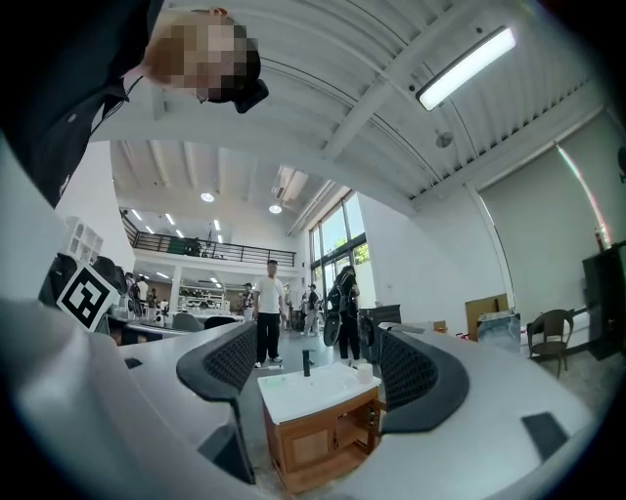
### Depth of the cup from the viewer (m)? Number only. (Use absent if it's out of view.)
0.7

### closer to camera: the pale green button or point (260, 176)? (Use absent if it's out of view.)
absent

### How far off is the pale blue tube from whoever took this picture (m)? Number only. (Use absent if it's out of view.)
absent

